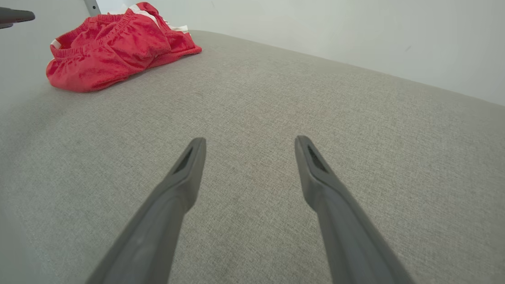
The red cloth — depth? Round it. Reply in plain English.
It's 33 cm away.

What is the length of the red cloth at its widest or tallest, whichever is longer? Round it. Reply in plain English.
Probably 22 cm.

